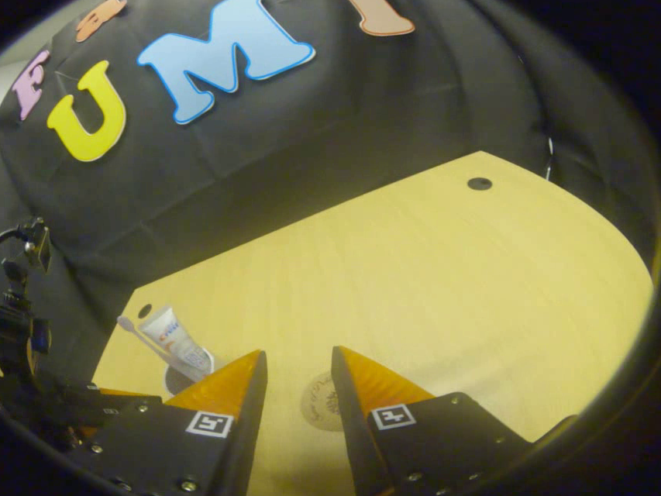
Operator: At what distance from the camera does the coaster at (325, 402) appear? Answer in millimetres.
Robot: Roughly 212 millimetres from the viewpoint.
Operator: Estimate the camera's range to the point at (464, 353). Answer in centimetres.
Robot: It's 20.8 centimetres away.
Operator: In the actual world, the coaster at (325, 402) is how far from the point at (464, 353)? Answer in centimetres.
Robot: Approximately 15.3 centimetres.
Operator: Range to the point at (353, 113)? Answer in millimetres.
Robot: 474 millimetres.
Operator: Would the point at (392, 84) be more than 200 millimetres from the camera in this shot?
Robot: yep
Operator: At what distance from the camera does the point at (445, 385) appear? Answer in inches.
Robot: Maybe 7.4 inches.
